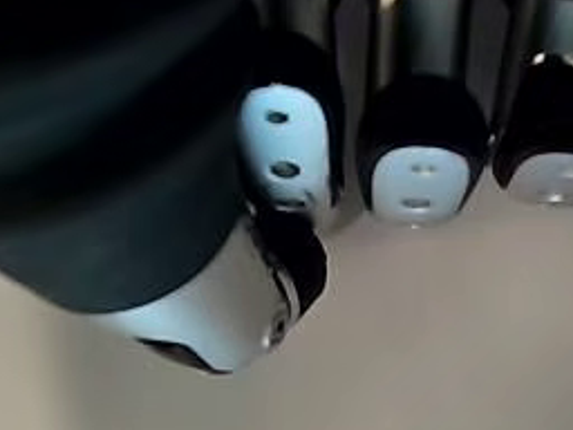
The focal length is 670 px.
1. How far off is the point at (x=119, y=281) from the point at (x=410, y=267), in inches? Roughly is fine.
Around 4 in
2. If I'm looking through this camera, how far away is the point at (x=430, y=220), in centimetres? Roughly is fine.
Around 11 cm
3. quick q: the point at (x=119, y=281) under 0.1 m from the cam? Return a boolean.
True
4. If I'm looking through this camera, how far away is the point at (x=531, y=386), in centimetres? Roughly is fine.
Around 14 cm
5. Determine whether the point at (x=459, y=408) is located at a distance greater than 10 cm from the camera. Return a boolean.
True
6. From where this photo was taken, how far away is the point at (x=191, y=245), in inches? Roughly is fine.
Around 3 in
